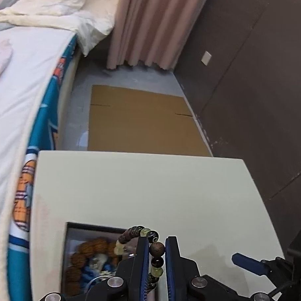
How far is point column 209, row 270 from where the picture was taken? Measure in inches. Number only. 10.2
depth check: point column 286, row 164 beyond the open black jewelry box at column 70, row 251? Yes.
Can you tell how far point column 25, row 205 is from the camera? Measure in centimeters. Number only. 25.3
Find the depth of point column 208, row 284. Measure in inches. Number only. 2.6
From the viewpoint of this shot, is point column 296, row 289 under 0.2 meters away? Yes.
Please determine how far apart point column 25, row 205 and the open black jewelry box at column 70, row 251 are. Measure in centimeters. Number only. 11.7
